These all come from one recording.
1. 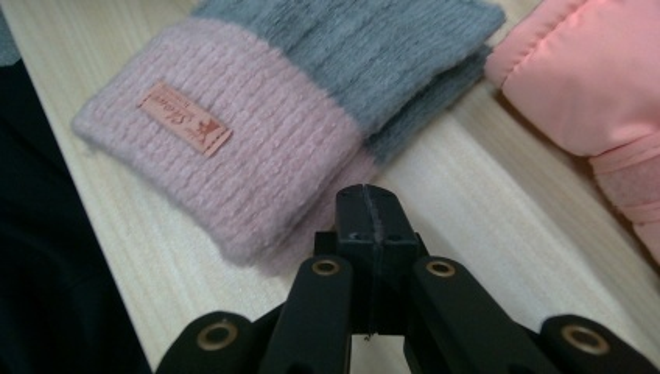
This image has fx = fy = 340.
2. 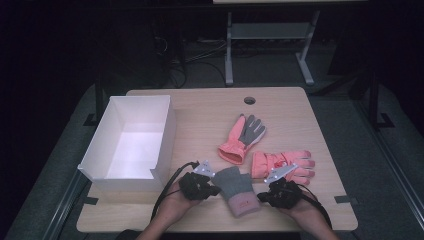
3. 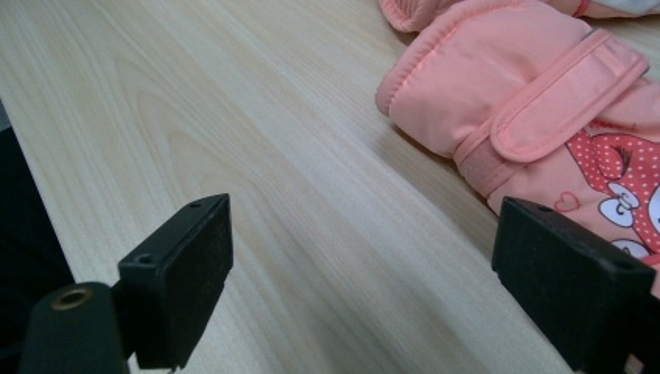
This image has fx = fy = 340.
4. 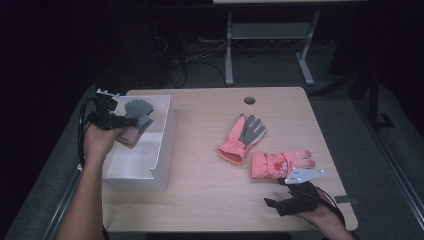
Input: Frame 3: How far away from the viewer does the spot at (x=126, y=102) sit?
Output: around 19.6 centimeters
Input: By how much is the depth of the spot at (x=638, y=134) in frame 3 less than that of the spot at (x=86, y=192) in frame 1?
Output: 2.5 centimeters
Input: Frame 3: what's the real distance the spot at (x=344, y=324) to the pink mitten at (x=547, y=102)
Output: around 10.7 centimeters
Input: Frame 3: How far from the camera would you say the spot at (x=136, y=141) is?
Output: around 18.1 centimeters
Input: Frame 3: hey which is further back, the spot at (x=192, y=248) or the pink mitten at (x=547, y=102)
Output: the pink mitten at (x=547, y=102)
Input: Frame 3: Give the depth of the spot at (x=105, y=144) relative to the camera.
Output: around 18.2 centimeters
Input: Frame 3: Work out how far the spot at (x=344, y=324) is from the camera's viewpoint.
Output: around 12.8 centimeters
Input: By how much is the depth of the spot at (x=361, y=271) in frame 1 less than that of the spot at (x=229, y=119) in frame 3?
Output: 11.0 centimeters
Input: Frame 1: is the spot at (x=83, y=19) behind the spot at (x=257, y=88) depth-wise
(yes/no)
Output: yes
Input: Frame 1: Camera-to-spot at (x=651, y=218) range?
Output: around 8.9 centimeters
